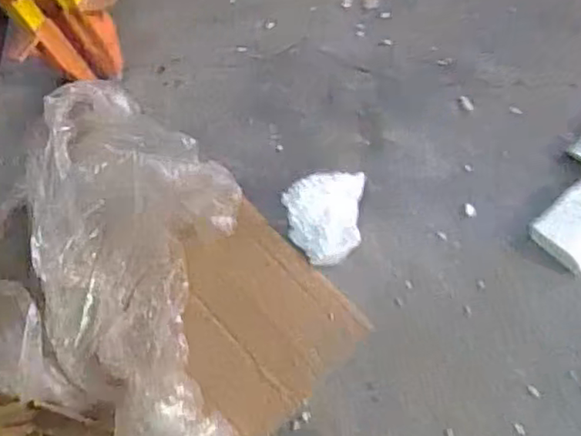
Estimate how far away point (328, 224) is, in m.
0.69
